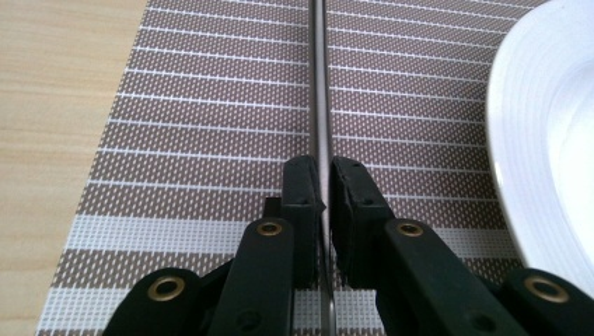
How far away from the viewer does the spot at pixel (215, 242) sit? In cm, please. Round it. 10 cm
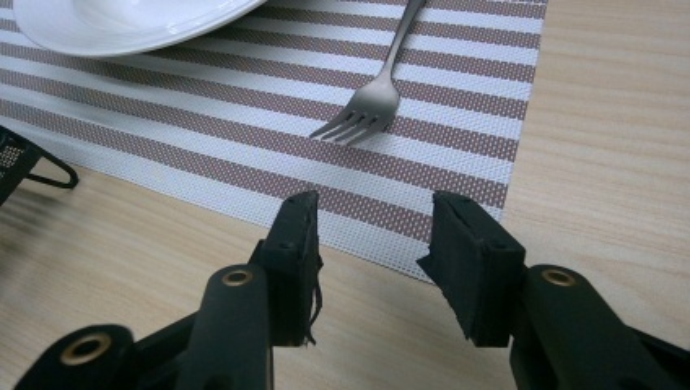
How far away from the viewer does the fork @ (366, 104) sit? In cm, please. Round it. 17 cm
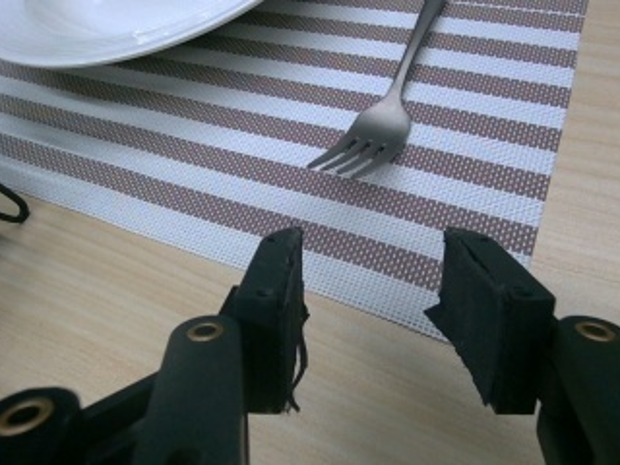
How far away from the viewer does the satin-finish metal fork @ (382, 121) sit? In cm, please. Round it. 17 cm
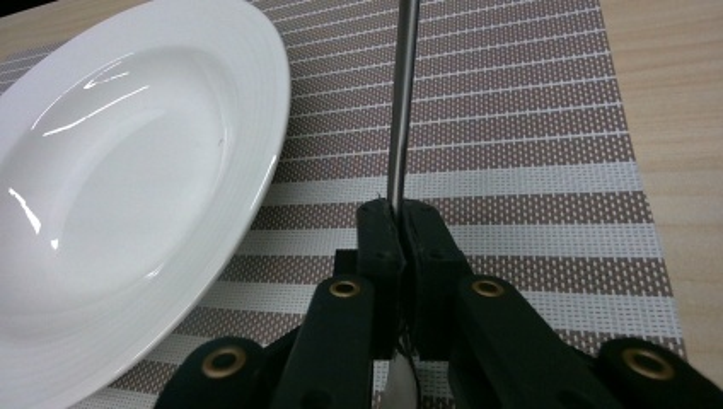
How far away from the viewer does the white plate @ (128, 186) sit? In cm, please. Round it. 19 cm
